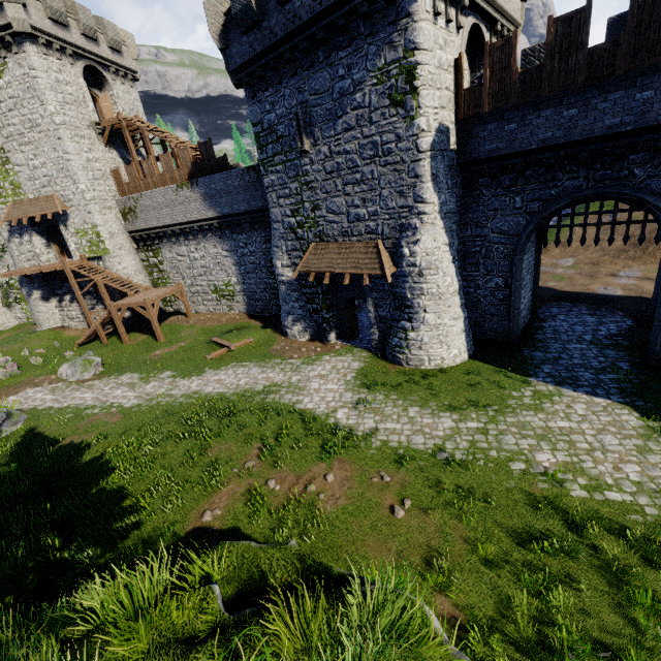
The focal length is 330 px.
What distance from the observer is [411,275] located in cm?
1420

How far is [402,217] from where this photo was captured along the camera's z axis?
13.9m

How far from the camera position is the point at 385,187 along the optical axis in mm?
13898

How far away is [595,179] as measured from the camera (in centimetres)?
1205

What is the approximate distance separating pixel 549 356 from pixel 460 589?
11.2 m

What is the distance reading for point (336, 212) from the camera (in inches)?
631

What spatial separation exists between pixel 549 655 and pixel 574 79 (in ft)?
50.8

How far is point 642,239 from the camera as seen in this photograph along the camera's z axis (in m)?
14.0

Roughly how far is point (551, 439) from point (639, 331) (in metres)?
9.94

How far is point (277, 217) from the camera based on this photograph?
740 inches

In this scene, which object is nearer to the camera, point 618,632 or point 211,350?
point 618,632

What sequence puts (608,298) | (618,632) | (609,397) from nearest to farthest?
(618,632) → (609,397) → (608,298)

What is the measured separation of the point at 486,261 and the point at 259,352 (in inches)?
521

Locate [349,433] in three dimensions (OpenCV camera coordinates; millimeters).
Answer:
(692, 3722, 11969)

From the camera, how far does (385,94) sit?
12.5m

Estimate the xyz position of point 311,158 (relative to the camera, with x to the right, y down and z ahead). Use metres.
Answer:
(-0.91, -8.21, 15.77)

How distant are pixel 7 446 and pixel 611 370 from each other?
82.5 ft

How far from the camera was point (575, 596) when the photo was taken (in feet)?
21.3

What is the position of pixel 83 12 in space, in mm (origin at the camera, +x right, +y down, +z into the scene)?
(-17998, -23108, 24047)

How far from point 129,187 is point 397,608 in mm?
31727

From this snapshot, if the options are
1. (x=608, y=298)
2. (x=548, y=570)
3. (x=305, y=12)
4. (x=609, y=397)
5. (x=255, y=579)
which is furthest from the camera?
(x=608, y=298)

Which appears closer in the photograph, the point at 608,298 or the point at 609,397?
the point at 609,397
